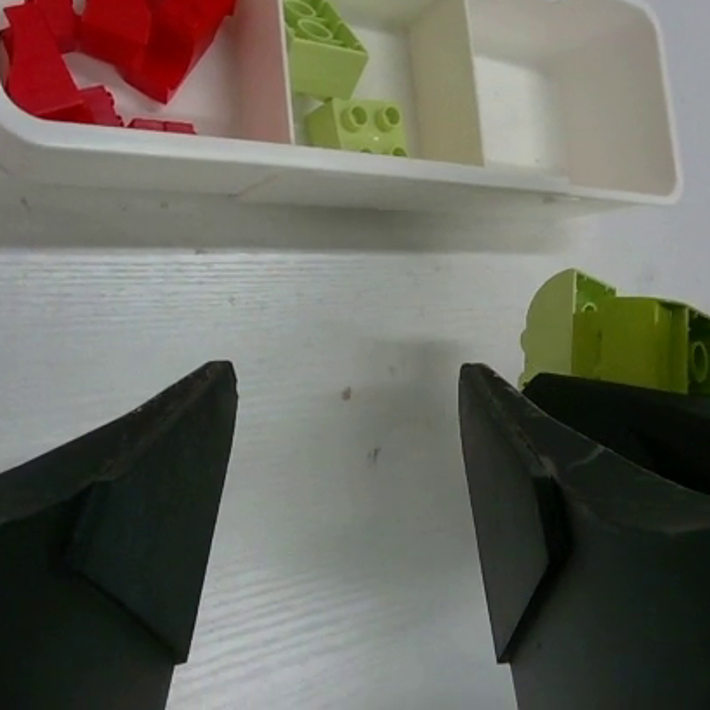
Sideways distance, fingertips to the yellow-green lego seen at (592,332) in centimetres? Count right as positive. 7.2
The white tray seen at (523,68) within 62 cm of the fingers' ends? yes
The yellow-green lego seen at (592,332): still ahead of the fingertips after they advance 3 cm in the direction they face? yes
